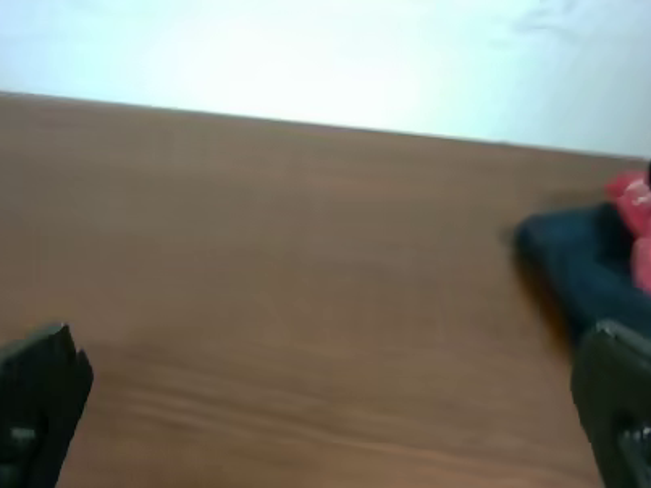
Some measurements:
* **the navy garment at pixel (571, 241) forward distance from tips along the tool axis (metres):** 0.27
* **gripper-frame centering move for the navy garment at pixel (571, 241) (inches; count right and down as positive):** (+7, +4)
